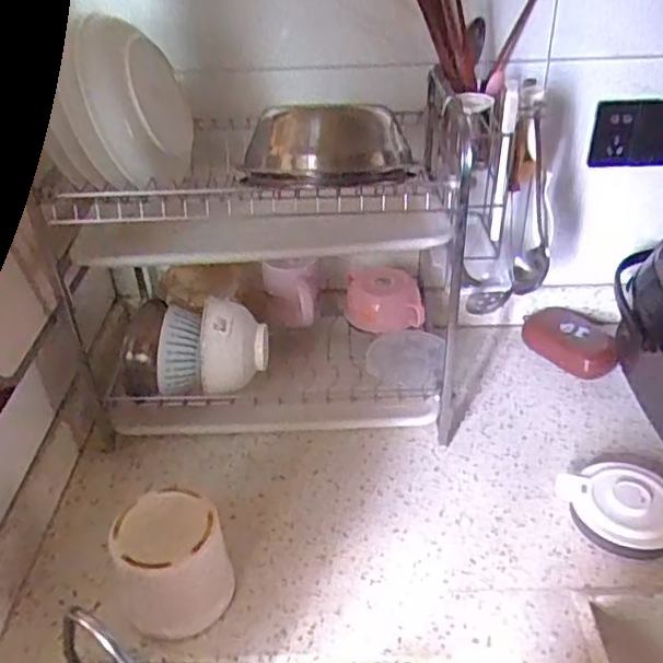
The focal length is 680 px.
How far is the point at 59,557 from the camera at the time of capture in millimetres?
734

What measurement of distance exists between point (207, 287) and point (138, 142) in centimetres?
25.8

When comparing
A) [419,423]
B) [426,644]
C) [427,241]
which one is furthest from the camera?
[419,423]

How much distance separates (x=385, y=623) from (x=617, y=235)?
0.68 m

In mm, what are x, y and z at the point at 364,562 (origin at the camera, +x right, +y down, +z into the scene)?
(35, 241, 711)

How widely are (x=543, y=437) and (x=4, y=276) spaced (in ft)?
2.10

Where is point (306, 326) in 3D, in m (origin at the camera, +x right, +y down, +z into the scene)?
(-0.033, -0.007, 0.914)

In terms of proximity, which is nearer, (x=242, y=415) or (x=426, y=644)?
(x=426, y=644)

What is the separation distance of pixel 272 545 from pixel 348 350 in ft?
0.92

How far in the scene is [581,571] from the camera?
0.69 metres

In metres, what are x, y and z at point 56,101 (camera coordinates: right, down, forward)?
(-0.259, -0.217, 0.642)

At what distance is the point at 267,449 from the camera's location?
2.775 feet

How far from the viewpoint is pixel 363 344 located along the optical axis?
89.4 centimetres

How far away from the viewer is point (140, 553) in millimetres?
619

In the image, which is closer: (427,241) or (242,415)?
(427,241)

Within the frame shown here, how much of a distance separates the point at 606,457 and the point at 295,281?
17.28 inches

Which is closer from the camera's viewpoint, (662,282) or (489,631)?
(489,631)

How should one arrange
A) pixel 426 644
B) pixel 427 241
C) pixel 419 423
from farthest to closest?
pixel 419 423 > pixel 427 241 > pixel 426 644

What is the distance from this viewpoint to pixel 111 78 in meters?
0.66

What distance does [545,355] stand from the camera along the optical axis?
3.123 ft

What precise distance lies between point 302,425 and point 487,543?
255mm

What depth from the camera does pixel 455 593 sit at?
2.226ft

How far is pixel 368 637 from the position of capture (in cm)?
64.3
